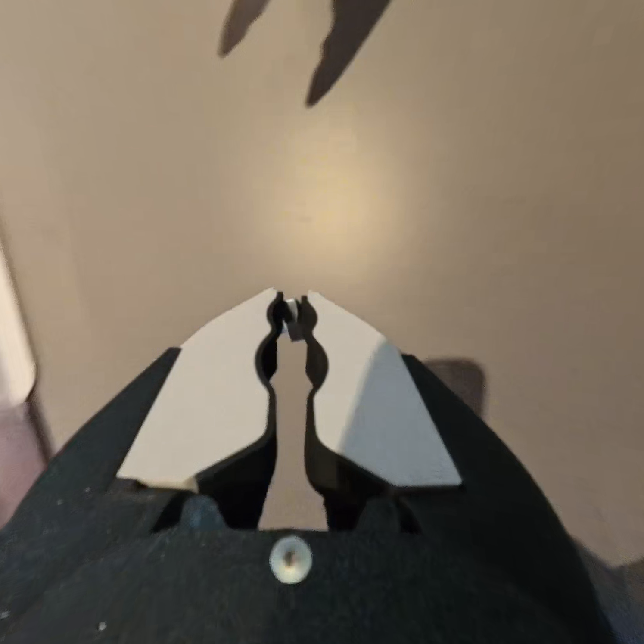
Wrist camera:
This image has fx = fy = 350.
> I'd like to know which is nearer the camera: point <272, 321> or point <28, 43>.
point <272, 321>
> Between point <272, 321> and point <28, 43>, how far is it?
42.2 cm
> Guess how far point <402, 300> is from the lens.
28.1 cm
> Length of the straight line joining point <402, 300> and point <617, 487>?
20.6 cm
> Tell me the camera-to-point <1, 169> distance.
32.4 cm
